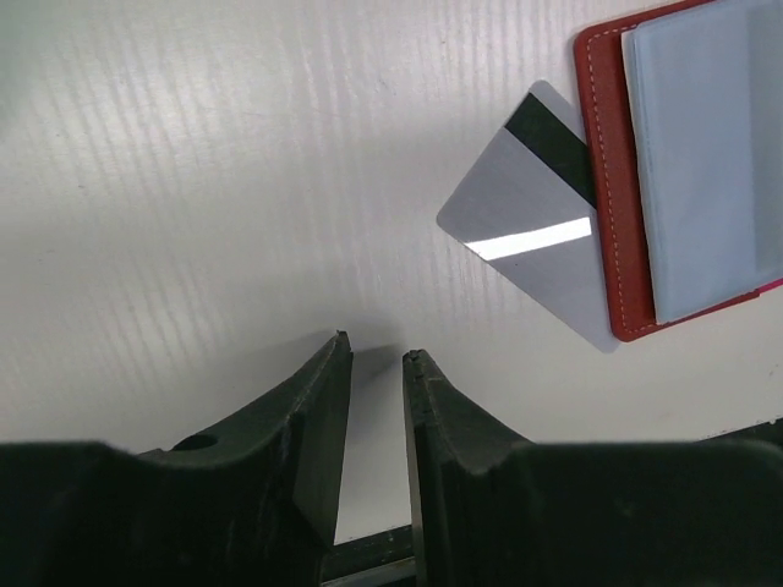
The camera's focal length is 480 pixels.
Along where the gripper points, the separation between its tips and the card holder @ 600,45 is 0.066 meters.
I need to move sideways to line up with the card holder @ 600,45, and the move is 0.067 meters right.
